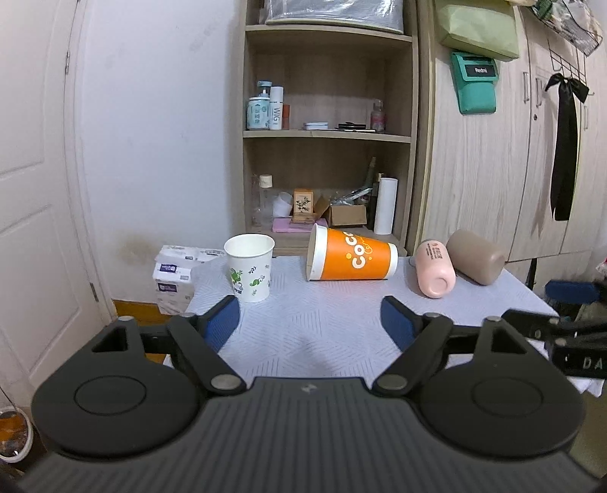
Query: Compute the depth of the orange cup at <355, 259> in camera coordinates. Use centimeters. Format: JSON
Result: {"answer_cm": 41.5}
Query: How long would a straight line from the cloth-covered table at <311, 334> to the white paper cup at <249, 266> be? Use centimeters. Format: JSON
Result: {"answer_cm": 11.5}
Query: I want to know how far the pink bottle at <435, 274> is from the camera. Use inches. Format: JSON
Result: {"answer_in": 15.0}
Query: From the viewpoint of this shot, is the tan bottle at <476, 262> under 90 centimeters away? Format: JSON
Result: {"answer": true}
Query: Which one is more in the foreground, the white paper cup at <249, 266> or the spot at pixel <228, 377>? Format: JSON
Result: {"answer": "spot at pixel <228, 377>"}
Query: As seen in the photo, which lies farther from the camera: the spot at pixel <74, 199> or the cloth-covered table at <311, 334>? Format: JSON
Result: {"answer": "spot at pixel <74, 199>"}
